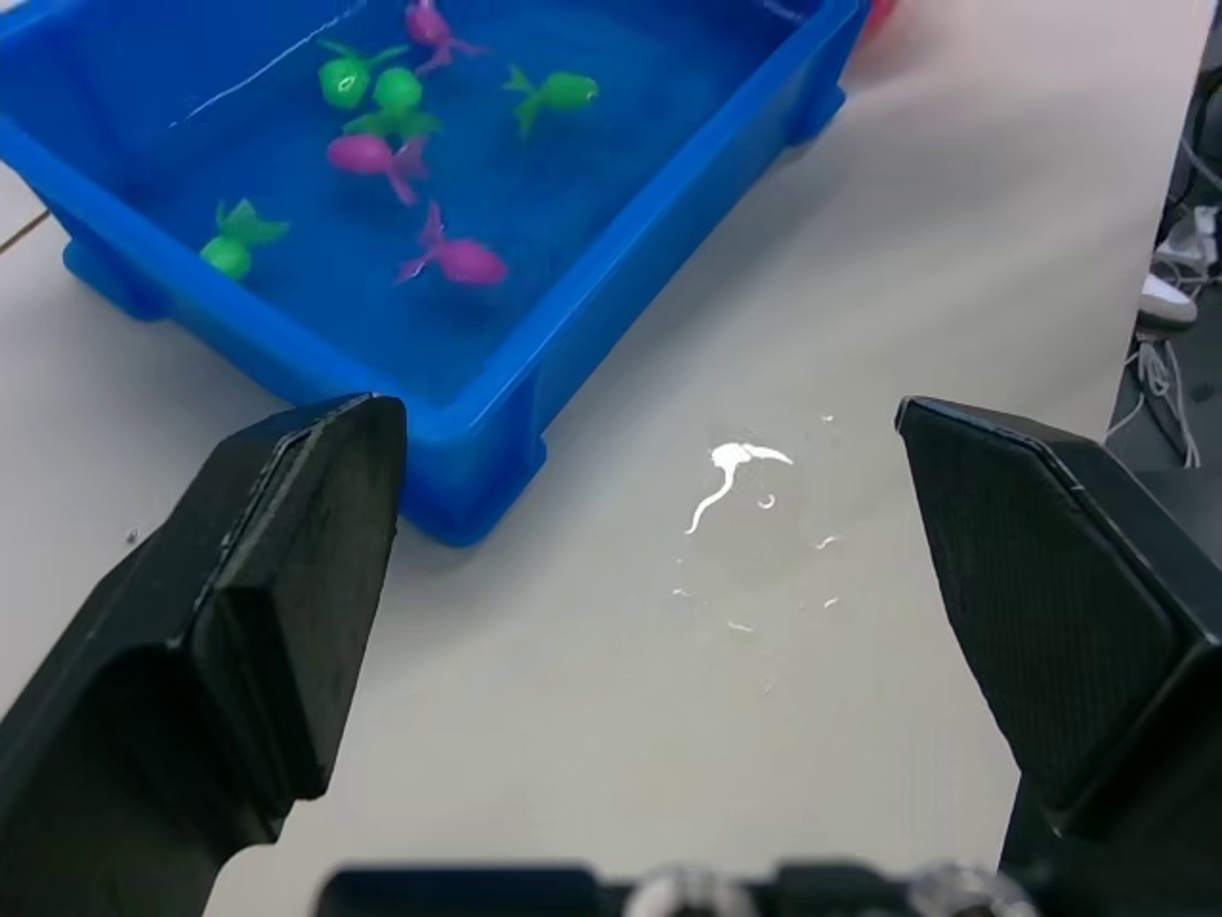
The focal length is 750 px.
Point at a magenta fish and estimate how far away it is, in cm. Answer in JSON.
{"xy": [464, 258], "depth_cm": 26.4}
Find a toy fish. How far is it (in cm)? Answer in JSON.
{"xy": [566, 90], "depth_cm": 30.0}
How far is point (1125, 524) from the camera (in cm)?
6.4
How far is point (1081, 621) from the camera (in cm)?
6.5
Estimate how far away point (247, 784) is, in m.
0.06
